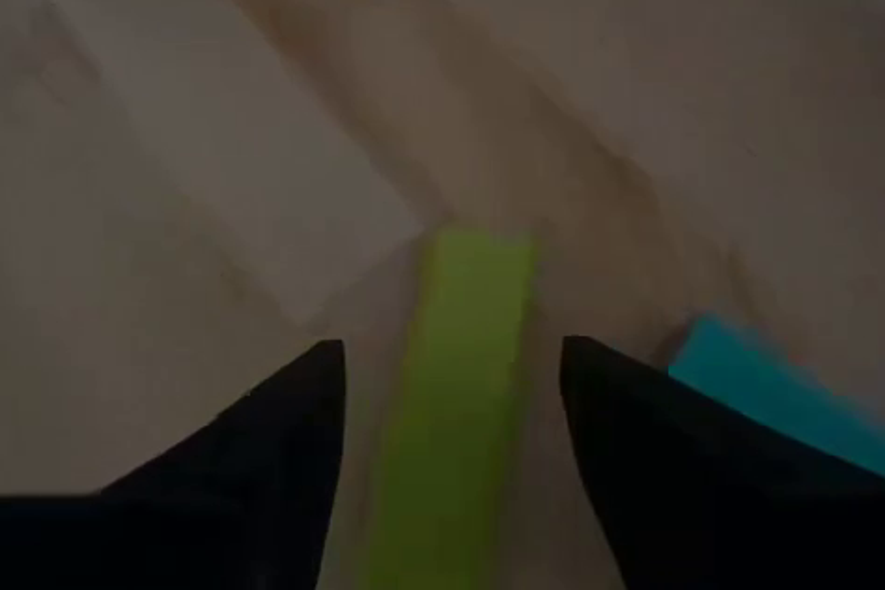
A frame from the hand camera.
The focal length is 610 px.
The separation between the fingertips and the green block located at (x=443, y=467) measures 27 millimetres.
